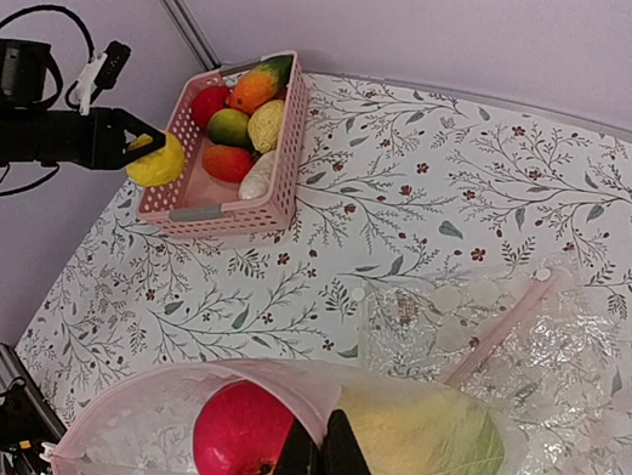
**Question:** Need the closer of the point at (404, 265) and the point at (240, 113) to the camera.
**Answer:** point at (404, 265)

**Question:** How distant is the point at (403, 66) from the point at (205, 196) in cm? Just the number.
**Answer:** 36.9

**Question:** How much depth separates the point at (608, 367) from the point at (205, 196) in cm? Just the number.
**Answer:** 28.5

